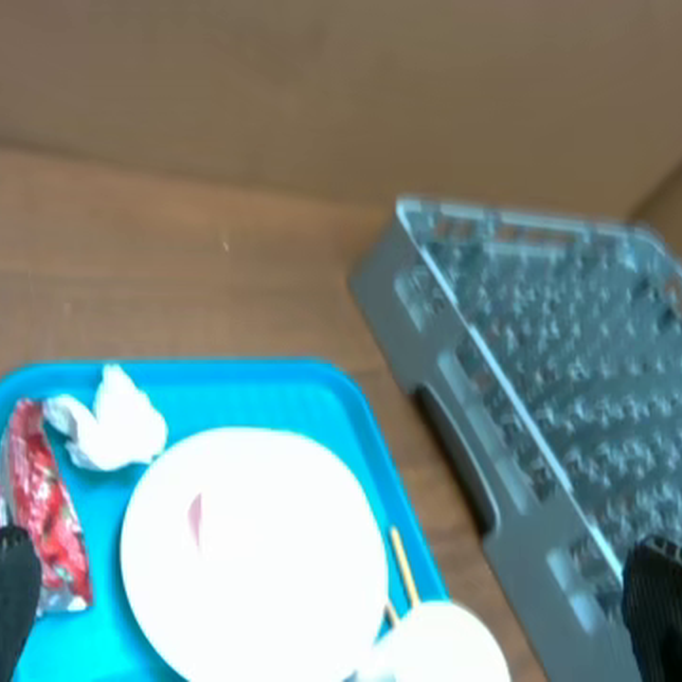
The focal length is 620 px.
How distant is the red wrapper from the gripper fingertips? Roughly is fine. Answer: 325 mm
